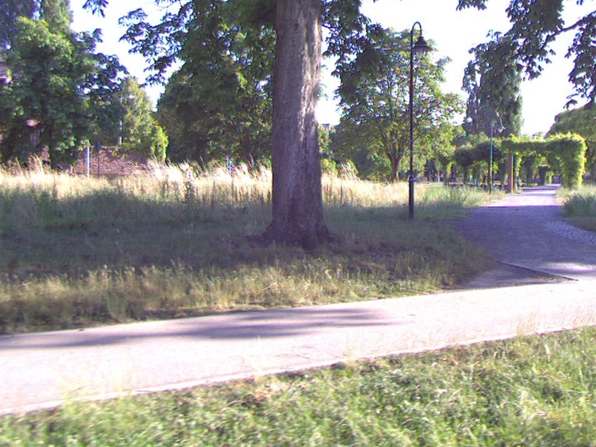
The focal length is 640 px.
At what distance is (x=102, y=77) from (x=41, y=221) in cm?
2184

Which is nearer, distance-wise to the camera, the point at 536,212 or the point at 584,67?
the point at 584,67

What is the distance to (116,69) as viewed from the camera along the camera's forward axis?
3208 cm

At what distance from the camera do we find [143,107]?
257 feet

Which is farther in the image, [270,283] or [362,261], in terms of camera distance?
[362,261]

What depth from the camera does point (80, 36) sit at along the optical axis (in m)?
31.4

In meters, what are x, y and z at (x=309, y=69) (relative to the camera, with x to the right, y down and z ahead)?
(0.16, -2.07, 8.79)

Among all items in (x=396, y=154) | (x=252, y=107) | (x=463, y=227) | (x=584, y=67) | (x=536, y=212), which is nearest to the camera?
(x=463, y=227)

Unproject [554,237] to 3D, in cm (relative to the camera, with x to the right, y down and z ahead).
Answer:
(527, 28, 1297)

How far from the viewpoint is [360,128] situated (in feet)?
123

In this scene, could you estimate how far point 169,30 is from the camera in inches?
440

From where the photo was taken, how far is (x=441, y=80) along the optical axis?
128 ft

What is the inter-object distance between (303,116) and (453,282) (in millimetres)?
2937

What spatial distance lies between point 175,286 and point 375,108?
1247 inches

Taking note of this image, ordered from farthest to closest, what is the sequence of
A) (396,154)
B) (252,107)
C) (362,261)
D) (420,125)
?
(396,154) → (420,125) → (252,107) → (362,261)

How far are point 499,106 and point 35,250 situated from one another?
11.8 meters

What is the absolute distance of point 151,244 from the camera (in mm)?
9957

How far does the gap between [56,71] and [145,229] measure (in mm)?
20146

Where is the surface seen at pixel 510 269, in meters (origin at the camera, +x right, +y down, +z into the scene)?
(3.18, 0.66, 9.52)

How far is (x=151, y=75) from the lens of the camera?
1116cm

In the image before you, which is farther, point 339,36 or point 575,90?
point 575,90

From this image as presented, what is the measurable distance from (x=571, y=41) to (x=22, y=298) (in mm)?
13495

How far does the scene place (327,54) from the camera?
13.3 metres
